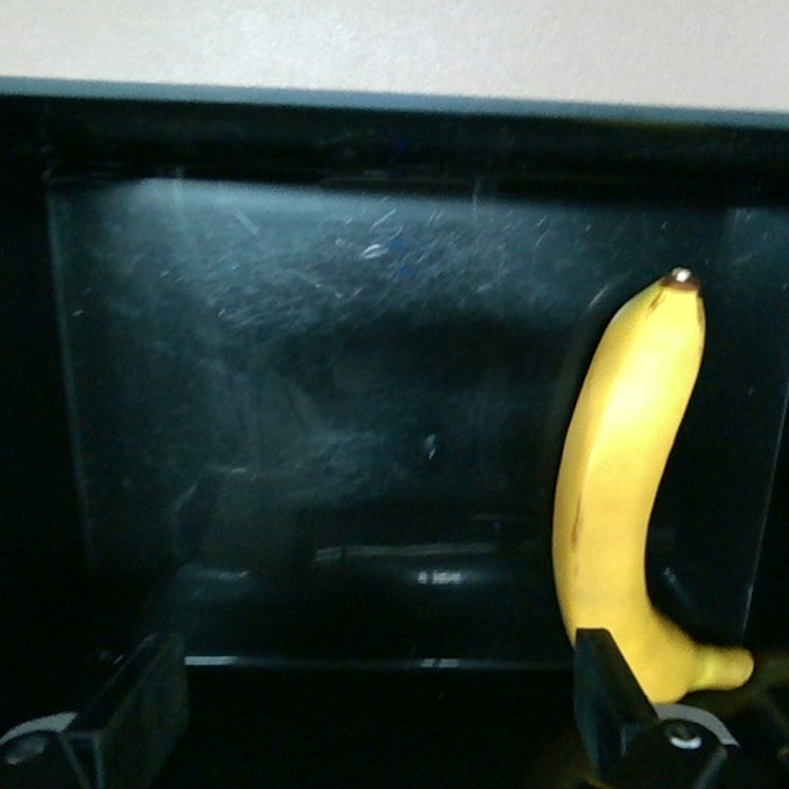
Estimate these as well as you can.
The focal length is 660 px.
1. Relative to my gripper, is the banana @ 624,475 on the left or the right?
Right for the banana @ 624,475.
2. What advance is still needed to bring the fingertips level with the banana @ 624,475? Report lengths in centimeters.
Looks like 8.7 centimeters.
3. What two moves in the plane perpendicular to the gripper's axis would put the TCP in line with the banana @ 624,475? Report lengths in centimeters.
Move 8.5 centimeters to the right and 2.5 centimeters up.
